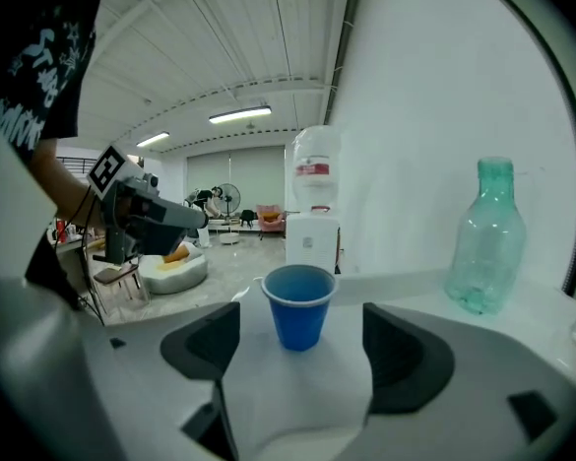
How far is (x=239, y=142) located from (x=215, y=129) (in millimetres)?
813

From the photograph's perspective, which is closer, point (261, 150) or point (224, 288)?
point (224, 288)

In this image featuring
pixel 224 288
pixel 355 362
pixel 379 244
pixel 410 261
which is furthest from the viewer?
pixel 224 288

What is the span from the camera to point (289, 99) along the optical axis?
2.346 metres

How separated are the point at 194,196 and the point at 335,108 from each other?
3.070 meters

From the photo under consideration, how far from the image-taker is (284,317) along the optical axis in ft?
0.402

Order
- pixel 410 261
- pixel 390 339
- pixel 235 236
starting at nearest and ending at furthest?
pixel 390 339, pixel 410 261, pixel 235 236

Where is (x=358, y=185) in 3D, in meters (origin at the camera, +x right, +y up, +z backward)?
(0.588, 0.377, -1.135)

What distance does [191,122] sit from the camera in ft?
9.339

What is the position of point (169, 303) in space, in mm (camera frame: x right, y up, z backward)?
(-1181, -721, -1187)

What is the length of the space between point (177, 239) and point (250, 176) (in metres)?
4.428

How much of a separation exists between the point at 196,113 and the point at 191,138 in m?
1.573

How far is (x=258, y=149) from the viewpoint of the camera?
403.4 centimetres

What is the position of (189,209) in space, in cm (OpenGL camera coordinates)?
(-13.1, 2.8, -17.9)

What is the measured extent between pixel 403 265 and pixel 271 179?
160.59 inches

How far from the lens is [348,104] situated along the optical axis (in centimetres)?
127.8

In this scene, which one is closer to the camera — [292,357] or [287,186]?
[292,357]

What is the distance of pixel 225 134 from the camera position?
3819mm

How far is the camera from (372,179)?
86.0 cm

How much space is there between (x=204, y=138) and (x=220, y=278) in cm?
442.5

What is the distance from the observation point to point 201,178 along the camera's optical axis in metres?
4.448

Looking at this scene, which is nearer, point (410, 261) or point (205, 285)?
point (410, 261)

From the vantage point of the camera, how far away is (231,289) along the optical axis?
1.538m
